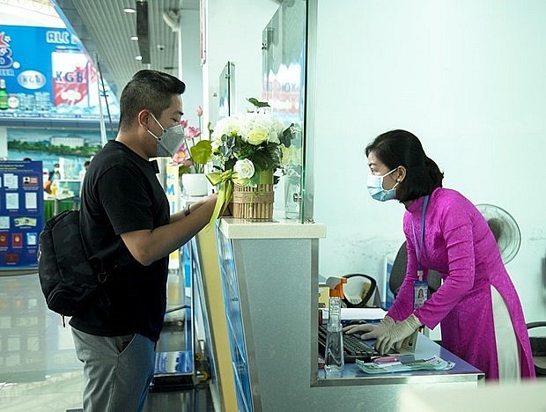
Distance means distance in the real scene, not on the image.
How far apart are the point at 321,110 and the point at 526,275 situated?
231cm

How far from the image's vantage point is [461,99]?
5.21 metres

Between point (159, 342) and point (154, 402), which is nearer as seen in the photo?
point (154, 402)

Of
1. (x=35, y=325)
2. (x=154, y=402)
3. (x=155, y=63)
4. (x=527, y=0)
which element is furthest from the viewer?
(x=155, y=63)

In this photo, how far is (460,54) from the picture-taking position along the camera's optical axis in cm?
516

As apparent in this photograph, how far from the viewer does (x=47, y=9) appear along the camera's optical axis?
13867mm

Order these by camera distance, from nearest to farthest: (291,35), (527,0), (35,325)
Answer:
1. (291,35)
2. (527,0)
3. (35,325)

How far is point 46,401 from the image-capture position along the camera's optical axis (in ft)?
13.2

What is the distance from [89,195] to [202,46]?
10.2ft

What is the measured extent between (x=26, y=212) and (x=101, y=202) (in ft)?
28.5

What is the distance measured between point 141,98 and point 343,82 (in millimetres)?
3247

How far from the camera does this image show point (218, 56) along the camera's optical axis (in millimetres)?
4137

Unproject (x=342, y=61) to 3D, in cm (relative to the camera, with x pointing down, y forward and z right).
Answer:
(-124, 513, 59)

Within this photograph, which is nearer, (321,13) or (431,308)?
(431,308)

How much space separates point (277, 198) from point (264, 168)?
1.98 ft

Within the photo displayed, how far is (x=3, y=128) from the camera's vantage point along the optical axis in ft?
50.3

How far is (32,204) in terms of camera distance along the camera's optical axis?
32.7ft

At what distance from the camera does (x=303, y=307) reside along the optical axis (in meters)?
1.97

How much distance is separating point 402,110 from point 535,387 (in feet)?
15.5

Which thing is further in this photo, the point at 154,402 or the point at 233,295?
the point at 154,402

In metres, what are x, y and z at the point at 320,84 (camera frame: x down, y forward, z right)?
(-1.03, 5.13, 0.41)

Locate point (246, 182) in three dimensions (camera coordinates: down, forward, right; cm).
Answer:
(-8, 207, -9)

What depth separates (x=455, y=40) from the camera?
16.9 feet
